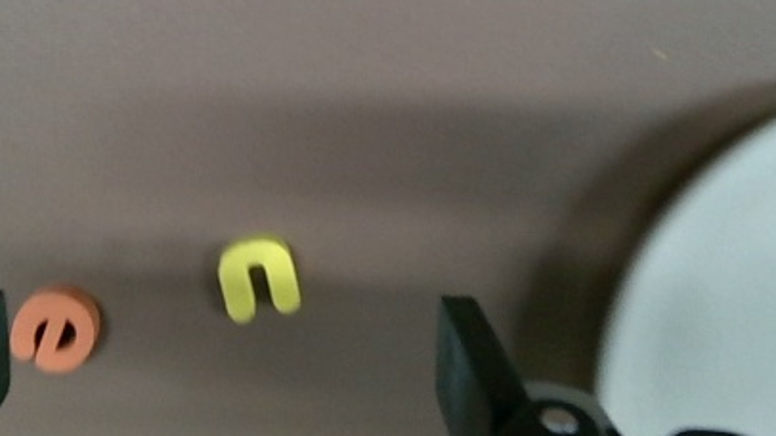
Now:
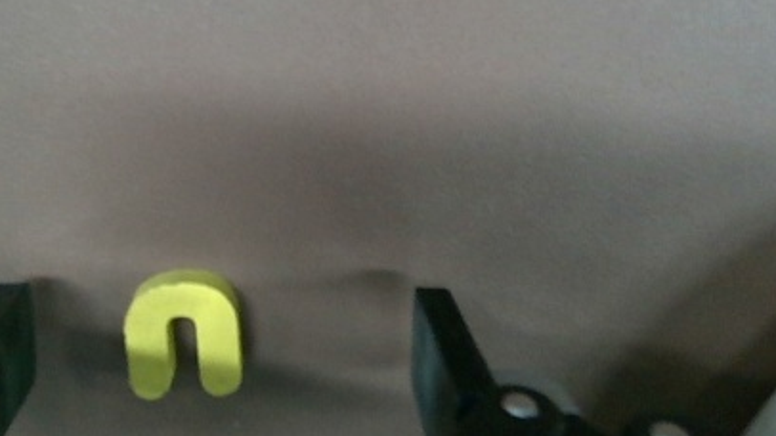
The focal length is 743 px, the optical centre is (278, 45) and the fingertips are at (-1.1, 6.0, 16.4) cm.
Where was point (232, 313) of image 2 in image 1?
[288, 258]
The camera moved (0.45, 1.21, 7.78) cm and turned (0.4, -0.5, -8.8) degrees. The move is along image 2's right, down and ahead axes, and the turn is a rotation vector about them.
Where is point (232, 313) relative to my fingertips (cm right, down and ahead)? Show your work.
Match in image 1: (288, 258)
Lens distortion: small
Without the rotation = (288, 258) rotated by (-0.4, 0.5, 8.8) degrees = (261, 263)
Disparity in y = 263 − 313 = -50 px
Pixels from centre = 263 − 45 = 218 px
Depth = (focal length × move down − pixels from centre × move ahead) / disparity = (743 × 1.21 − 218 × 7.78) / (-50) = (899.03 − 1696.04) / (-50) = -797.01 / (-50) = 15.9 cm
Right of the camera = (x − centre x) × depth / focal length = (232 − 278) × 15.9 / 743 = -1.0 cm
Down from the camera = (y − centre y) × depth / focal length = (313 − 45) × 15.9 / 743 = 5.7 cm
From the fingertips = (right, down, depth) − fingertips = (-1.0, 5.7, 15.9) − (-1.1, 6.0, 16.4) = (0.1, -0.3, -0.5) cm
Would closing now pinch that exact spot? yes
